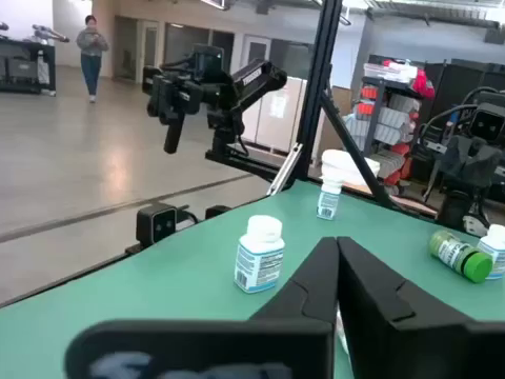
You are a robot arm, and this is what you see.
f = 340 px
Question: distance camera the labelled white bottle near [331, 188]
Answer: 65.3 cm

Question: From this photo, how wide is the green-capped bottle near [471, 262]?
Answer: 4.7 cm

